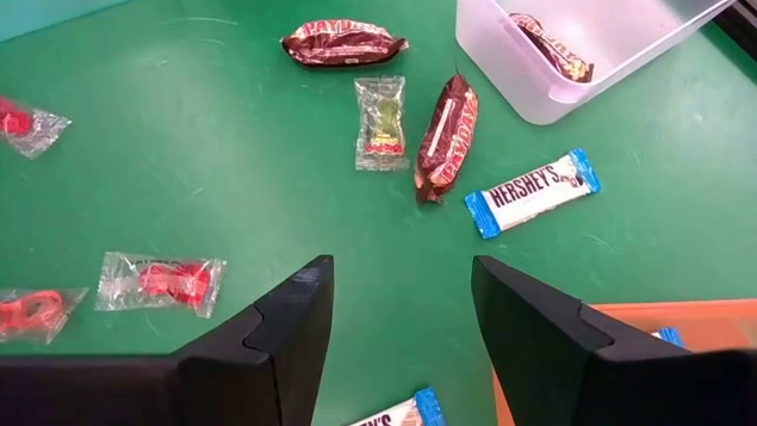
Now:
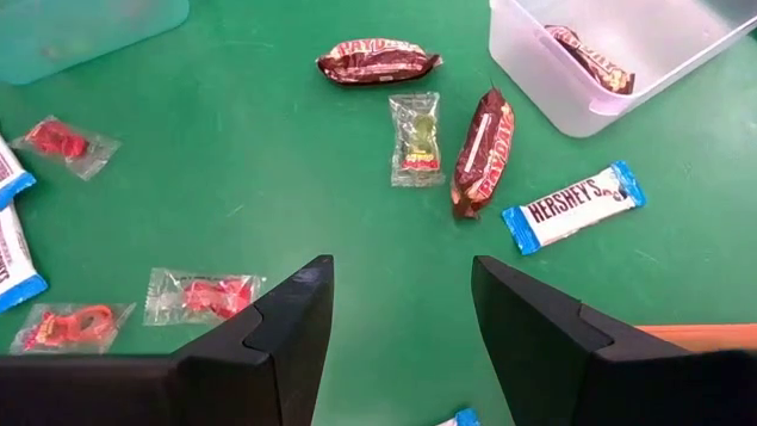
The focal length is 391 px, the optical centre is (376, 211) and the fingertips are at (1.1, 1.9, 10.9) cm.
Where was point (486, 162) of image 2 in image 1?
[449, 147]
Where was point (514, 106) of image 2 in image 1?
[477, 92]
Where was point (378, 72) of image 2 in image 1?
[343, 54]
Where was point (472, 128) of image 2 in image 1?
[436, 113]
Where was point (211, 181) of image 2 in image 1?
[169, 163]
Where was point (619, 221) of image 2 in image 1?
[575, 206]
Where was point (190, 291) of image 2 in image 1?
[146, 275]
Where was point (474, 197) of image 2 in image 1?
[437, 182]
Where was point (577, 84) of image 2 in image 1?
[538, 72]
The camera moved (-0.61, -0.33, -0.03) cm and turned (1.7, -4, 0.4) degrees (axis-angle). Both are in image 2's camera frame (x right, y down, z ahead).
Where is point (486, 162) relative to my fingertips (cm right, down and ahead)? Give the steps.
Same point in image 1: (449, 147)
Lens distortion: small
Without the rotation = (449, 147) rotated by (-1.7, 4, -0.4) degrees = (477, 157)
Disparity in x = 477 - 486 = -9 px, too small to triangulate
Depth ≈ 25.1 cm
Right of the camera = (x - centre x) * depth / focal length = (486 - 376) * 25.1 / 391 = 7.1 cm
Down from the camera = (y - centre y) * depth / focal length = (162 - 211) * 25.1 / 391 = -3.1 cm
From the fingertips = (right, down, depth) - fingertips = (7.1, -3.1, 25.1) - (1.1, 1.9, 10.9) = (6.0, -5.0, 14.2) cm
Would the fingertips close on that exact spot? no
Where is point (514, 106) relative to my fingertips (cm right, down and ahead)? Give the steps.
Same point in image 1: (477, 92)
Lens distortion: small
Without the rotation = (477, 92) rotated by (-1.7, 4, -0.4) degrees = (505, 101)
Disparity in x = 505 - 514 = -9 px, too small to triangulate
Depth ≈ 29.4 cm
Right of the camera = (x - centre x) * depth / focal length = (514 - 376) * 29.4 / 391 = 10.4 cm
Down from the camera = (y - centre y) * depth / focal length = (106 - 211) * 29.4 / 391 = -7.9 cm
From the fingertips = (right, down, depth) - fingertips = (10.4, -7.9, 29.4) - (1.1, 1.9, 10.9) = (9.3, -9.8, 18.5) cm
Would the fingertips close on that exact spot? no
